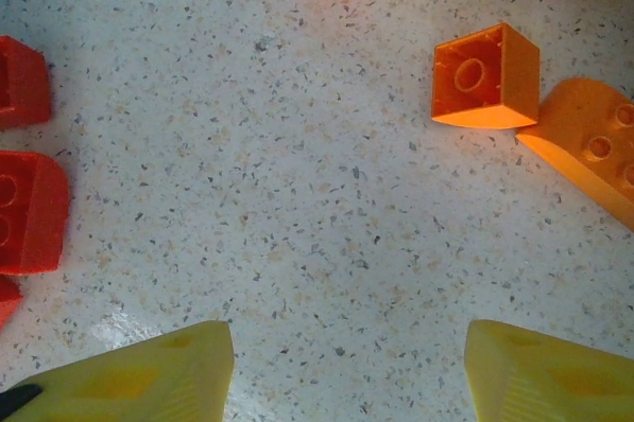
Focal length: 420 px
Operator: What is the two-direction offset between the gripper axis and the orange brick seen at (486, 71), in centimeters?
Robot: 5.2 cm right and 4.3 cm up
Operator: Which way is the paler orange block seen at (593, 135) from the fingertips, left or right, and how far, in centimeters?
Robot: 9.3 cm right
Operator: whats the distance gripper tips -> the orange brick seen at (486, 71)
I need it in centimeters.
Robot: 11.2 cm
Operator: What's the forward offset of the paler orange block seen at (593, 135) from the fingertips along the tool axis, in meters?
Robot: 0.080 m
